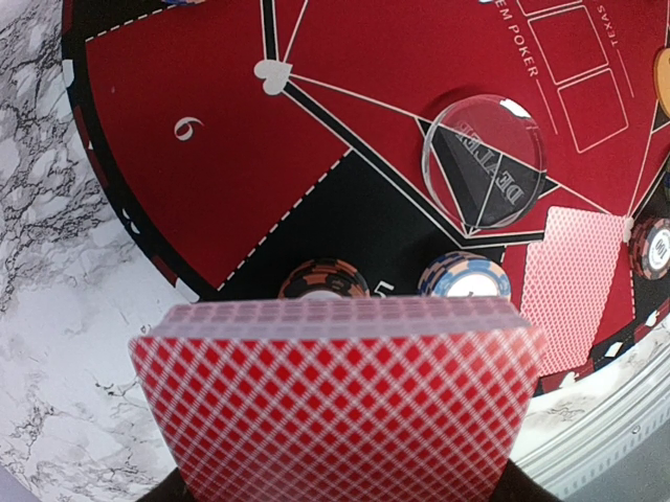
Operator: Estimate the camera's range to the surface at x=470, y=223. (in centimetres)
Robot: Maybe 15.3cm.
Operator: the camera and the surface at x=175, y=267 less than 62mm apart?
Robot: Nope.
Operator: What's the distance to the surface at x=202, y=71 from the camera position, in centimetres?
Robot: It's roughly 12.9cm from the lens.
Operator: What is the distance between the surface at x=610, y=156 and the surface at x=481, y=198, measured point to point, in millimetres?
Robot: Somewhere around 91mm.
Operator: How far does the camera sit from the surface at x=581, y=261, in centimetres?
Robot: 16.7cm from the camera.
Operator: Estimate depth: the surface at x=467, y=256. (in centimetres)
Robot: About 14.4cm.
